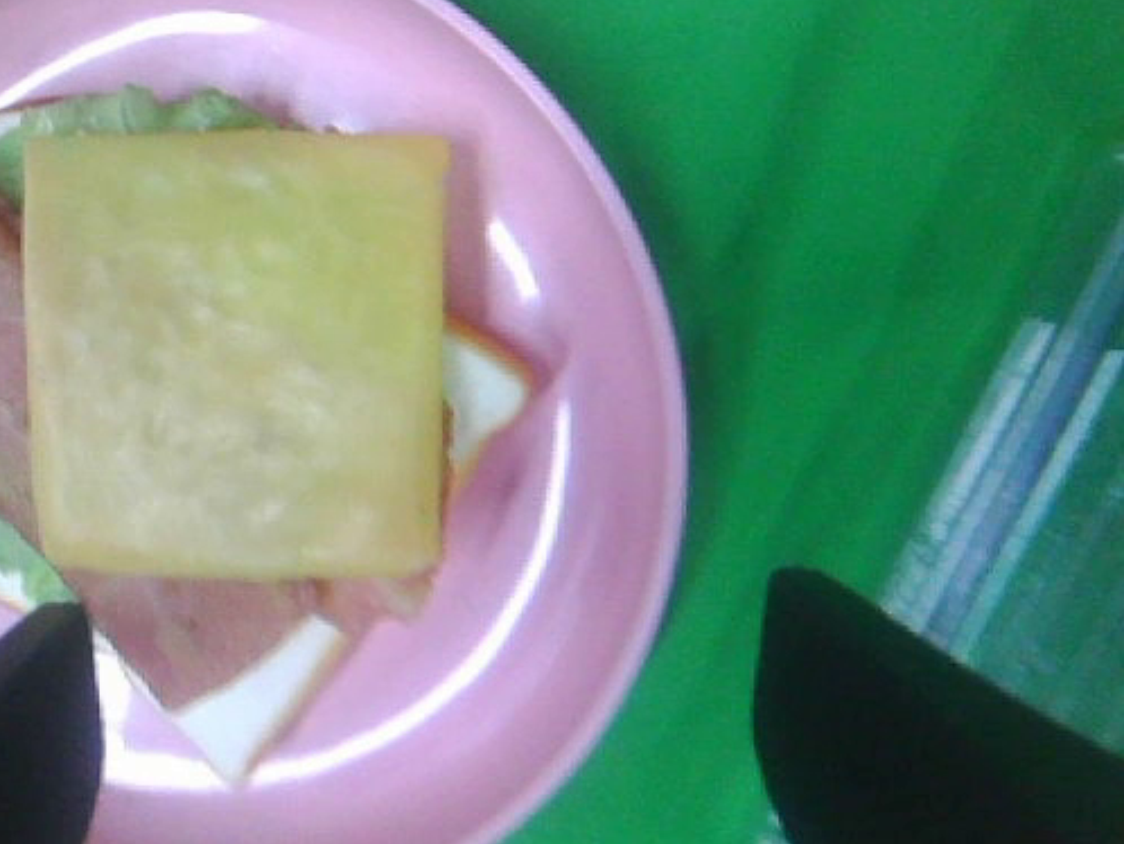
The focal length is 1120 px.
**Question:** Were the thin yellow cheese square exchanged with an item placed at the very middle of the picture, in which direction, right or left, would the item be carried?
**Answer:** left

**Question:** A person stands in front of the camera, facing it. Which of their hands, left or right, is farther from the thin yellow cheese square?
**Answer:** left

